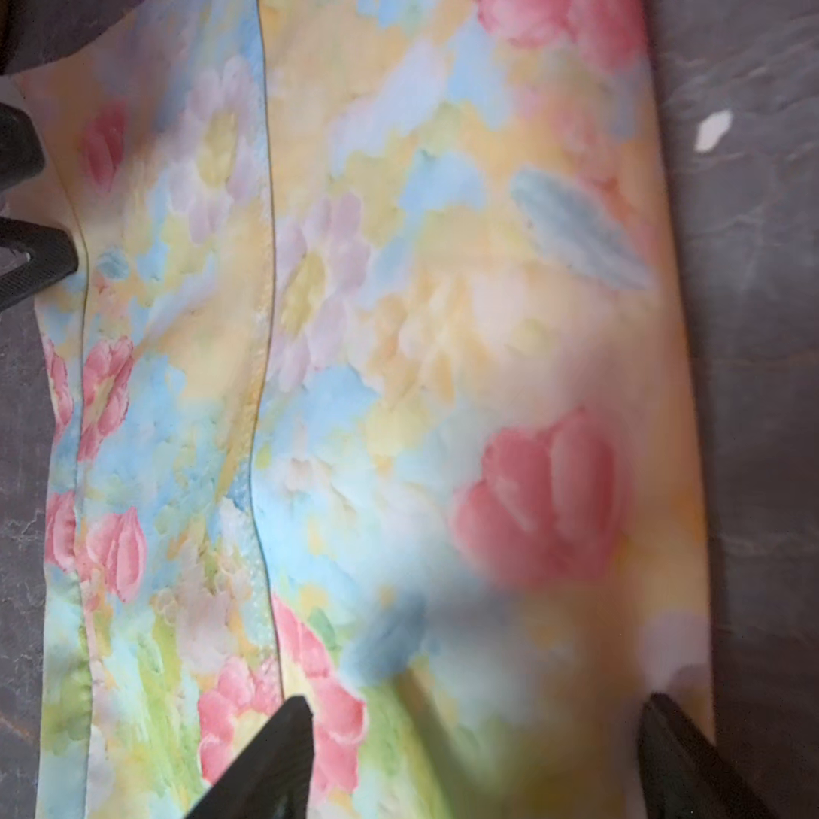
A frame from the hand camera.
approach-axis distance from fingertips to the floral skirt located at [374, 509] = 0.026 m
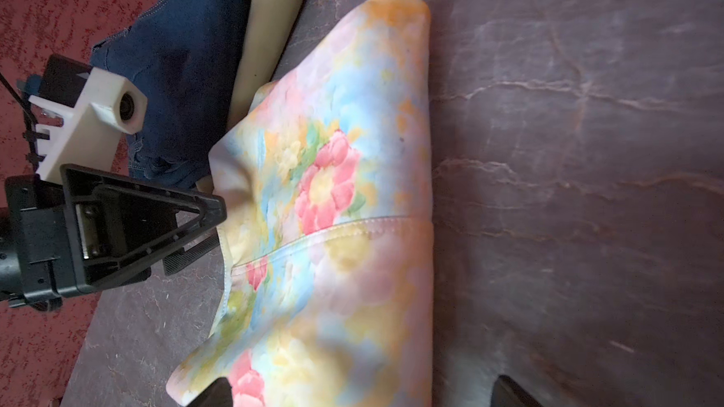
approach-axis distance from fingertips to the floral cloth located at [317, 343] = 0.022 m
